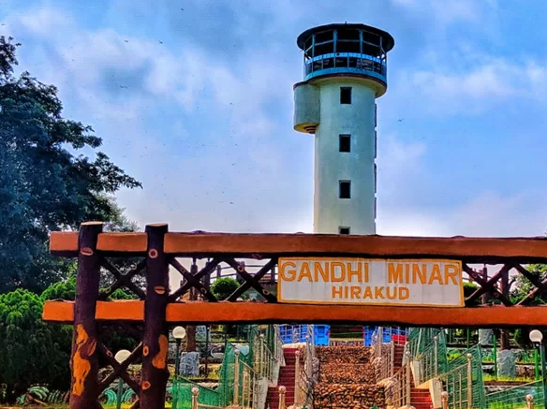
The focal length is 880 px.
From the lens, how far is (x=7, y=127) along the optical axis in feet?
139

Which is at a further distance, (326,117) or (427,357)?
(326,117)

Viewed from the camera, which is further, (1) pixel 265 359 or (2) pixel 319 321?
(1) pixel 265 359

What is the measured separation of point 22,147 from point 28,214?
384 cm

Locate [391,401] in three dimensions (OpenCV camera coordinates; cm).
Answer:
(304, 505, 2220)

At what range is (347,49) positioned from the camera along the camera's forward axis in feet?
125

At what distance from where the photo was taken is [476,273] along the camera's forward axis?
9.92m

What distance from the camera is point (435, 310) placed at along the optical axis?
9.63 meters

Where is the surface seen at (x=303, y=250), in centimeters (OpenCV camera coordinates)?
(34, 51, 974)

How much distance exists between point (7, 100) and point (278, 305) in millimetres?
35351

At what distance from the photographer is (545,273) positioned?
34632mm

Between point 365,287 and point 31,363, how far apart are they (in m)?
18.0

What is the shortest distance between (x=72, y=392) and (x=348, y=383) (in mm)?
16571

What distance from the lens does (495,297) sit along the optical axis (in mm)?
10446

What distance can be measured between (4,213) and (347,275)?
33.0 meters

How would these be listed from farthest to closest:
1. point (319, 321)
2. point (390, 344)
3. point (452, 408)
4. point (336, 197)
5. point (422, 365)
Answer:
1. point (336, 197)
2. point (390, 344)
3. point (422, 365)
4. point (452, 408)
5. point (319, 321)

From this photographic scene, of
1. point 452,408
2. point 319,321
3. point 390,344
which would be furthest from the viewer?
point 390,344

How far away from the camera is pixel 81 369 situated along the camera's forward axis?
9.80m

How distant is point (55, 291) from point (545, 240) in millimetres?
19636

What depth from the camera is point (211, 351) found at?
34.1 m

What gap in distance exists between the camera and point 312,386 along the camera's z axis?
2423cm

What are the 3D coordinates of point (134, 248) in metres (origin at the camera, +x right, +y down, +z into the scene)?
(-1.53, 0.49, 9.98)

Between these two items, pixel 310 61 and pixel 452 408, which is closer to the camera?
pixel 452 408
